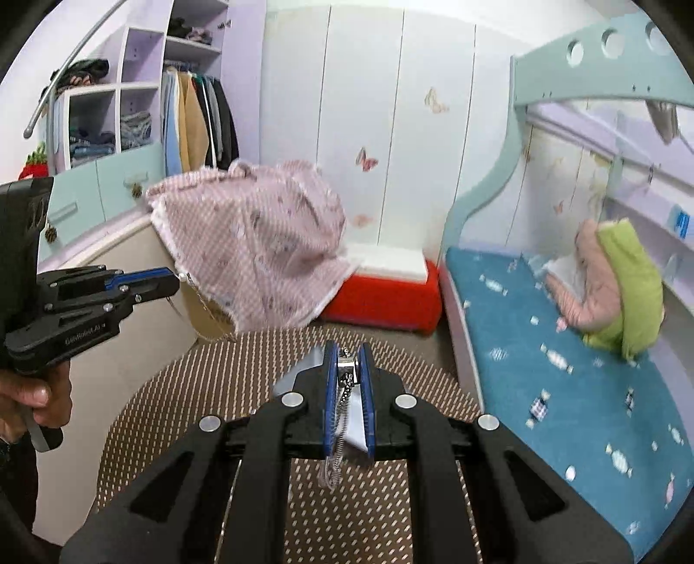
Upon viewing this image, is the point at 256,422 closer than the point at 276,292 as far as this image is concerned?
Yes

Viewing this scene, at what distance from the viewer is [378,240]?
156.8 cm

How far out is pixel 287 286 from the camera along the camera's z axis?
1108 mm

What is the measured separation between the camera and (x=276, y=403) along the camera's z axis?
2.86 inches

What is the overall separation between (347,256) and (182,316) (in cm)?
90.3

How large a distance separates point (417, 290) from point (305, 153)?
959mm

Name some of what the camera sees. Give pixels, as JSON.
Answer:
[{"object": "silver chain necklace", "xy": [345, 395]}]

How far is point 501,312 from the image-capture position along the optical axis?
990 mm

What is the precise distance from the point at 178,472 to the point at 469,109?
61.98 inches

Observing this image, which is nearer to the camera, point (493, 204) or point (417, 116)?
point (417, 116)

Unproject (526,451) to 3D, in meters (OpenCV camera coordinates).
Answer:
(0.046, 0.043, 0.046)

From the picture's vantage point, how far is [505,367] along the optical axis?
29.06 inches

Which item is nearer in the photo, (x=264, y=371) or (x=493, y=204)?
(x=264, y=371)

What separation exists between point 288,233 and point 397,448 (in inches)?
39.30

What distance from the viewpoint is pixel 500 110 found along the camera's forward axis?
103.8 centimetres

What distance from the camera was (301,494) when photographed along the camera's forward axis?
0.23 metres

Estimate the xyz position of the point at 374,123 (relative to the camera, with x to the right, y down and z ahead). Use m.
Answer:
(0.151, -0.838, 1.225)

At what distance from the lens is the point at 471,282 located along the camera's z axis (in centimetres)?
117.9
